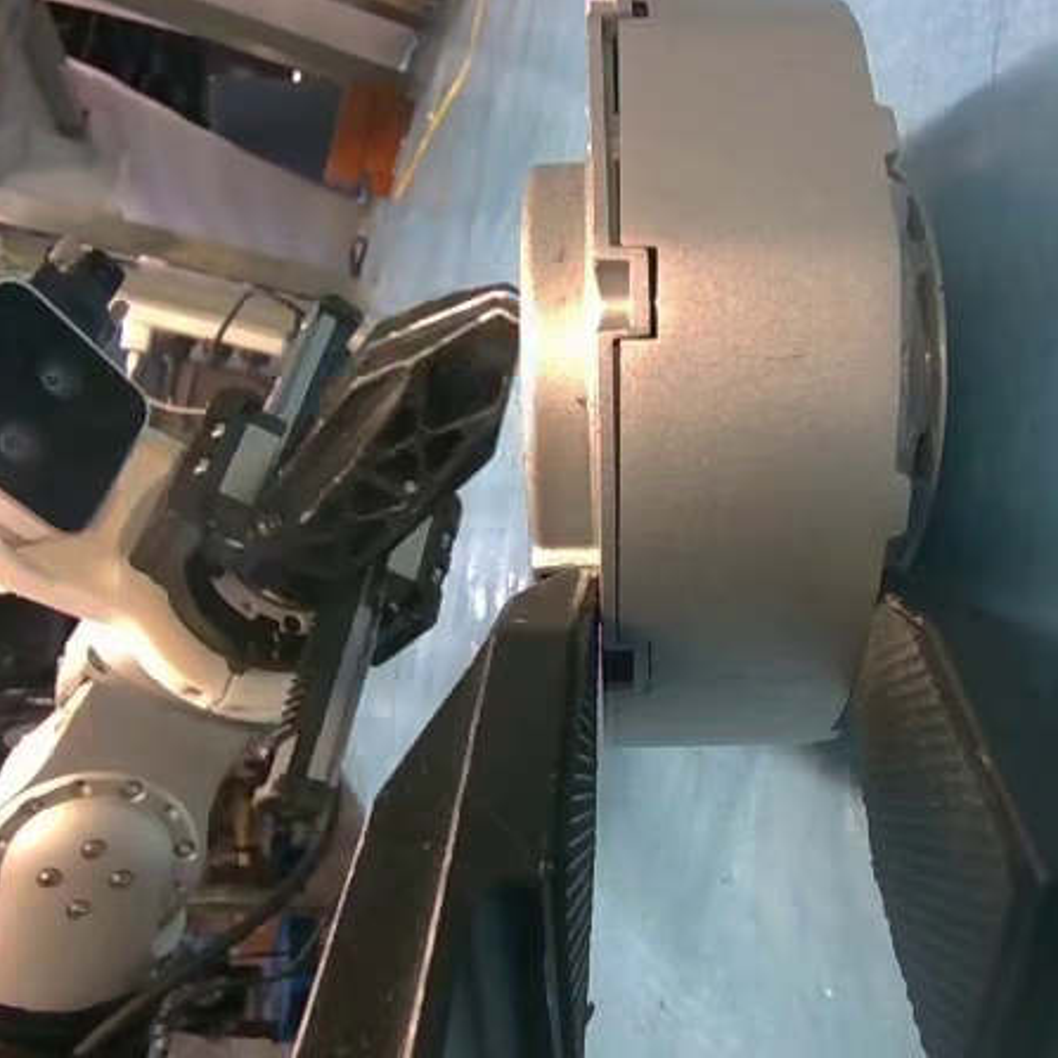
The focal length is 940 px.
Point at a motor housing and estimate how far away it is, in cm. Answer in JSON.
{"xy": [753, 349], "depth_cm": 8.1}
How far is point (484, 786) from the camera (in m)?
0.066
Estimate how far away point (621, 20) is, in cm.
9.3
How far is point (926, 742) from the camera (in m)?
0.073
